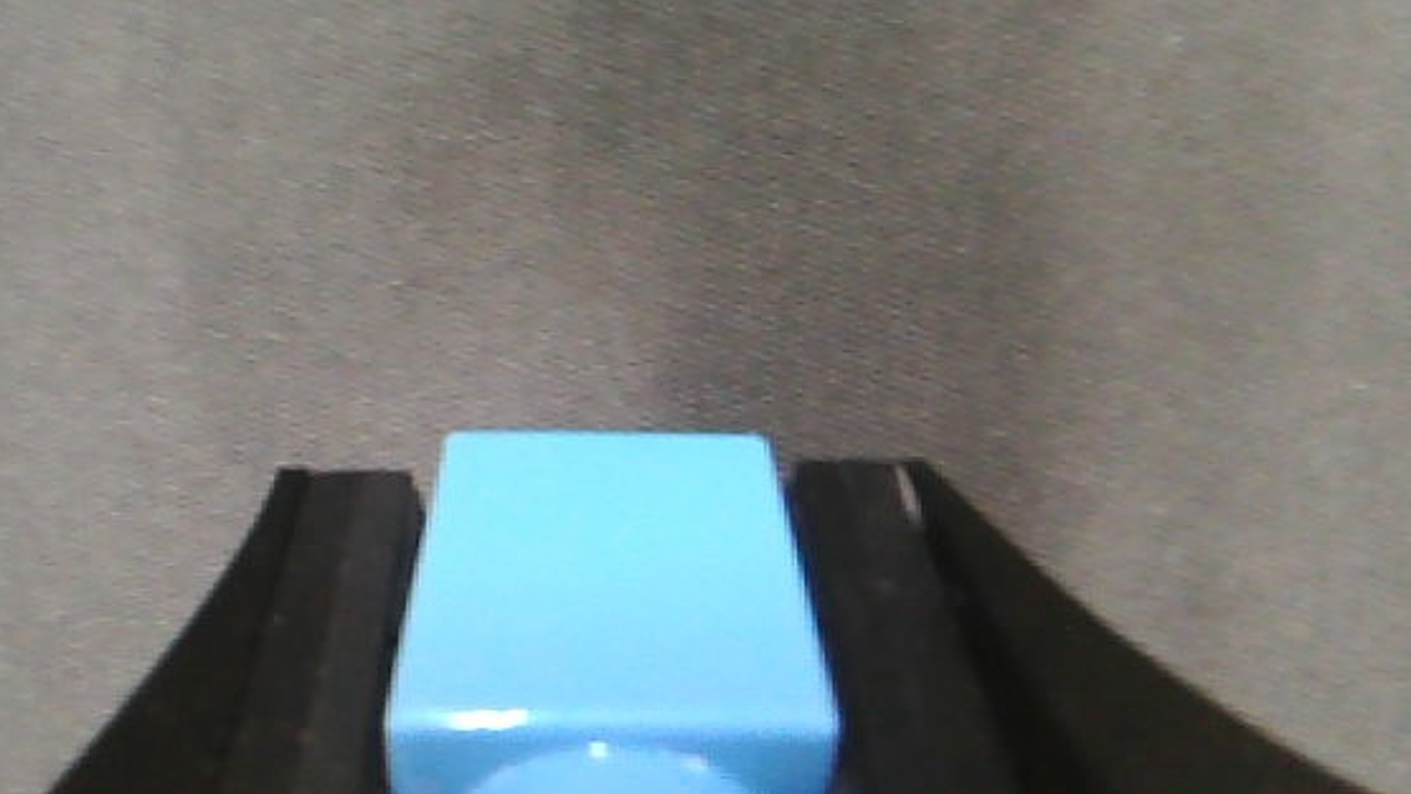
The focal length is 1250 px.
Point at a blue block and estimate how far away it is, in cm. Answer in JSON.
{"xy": [612, 686], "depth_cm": 7.9}
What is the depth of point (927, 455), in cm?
19.4
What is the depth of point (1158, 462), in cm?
19.1
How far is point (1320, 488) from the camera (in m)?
0.189
